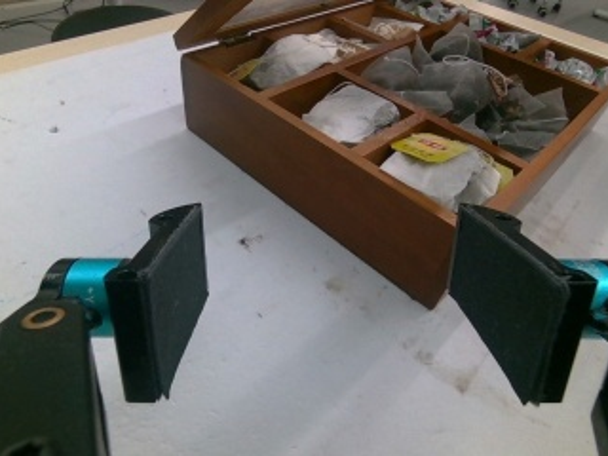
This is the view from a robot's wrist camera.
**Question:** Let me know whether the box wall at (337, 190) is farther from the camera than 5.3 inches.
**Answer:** yes

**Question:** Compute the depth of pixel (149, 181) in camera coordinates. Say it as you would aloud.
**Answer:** nine inches

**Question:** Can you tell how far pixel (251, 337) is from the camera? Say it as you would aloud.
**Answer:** seven inches

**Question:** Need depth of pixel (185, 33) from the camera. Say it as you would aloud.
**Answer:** nine inches

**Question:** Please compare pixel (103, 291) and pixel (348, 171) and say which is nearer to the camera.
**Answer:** pixel (103, 291)

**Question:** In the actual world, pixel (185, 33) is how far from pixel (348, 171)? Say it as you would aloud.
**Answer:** five inches

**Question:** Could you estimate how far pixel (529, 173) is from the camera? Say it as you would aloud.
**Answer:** eight inches

